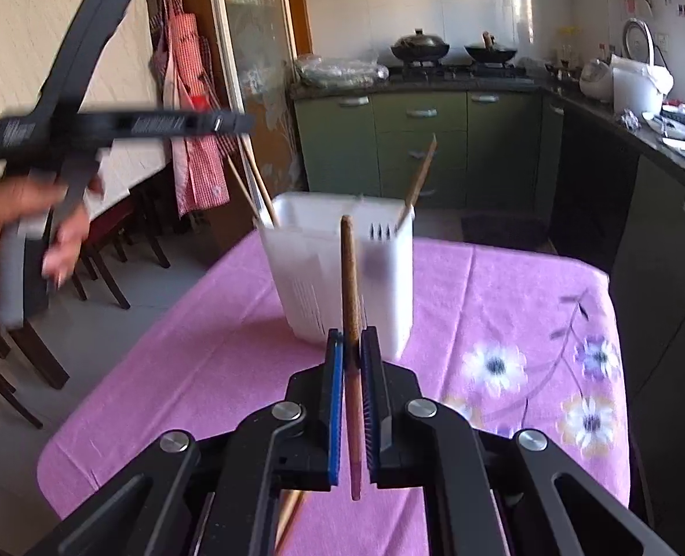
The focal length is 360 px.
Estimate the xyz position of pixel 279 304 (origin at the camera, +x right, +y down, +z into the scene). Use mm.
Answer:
(-83, 36, 470)

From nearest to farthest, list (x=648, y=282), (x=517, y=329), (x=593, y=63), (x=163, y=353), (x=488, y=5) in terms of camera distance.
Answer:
1. (x=517, y=329)
2. (x=163, y=353)
3. (x=648, y=282)
4. (x=593, y=63)
5. (x=488, y=5)

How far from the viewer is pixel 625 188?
32.25 inches

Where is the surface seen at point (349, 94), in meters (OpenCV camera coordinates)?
(0.035, -0.902, 1.599)

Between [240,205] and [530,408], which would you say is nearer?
[530,408]

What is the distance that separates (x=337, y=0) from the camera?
5.503ft

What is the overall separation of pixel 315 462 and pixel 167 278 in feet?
6.689

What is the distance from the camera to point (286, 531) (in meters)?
0.238

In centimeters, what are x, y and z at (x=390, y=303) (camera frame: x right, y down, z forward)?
(4.2, 2.2, 31.4)

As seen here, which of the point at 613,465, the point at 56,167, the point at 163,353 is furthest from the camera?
the point at 163,353

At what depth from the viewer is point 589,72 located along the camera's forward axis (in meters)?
1.034

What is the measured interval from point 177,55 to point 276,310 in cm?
113.2

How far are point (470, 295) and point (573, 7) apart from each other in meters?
2.306

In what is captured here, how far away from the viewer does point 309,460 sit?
0.242 ft

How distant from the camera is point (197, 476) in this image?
68 mm

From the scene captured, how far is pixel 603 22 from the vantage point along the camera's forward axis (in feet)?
3.770

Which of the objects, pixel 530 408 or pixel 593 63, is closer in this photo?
pixel 530 408

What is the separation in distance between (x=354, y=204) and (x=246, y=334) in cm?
21.8

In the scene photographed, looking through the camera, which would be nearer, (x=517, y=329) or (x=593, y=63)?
(x=517, y=329)

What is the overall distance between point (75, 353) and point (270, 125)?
1.512 m

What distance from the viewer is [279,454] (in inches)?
2.92

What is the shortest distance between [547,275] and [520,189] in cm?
154.5

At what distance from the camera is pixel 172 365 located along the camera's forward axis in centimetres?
40.2
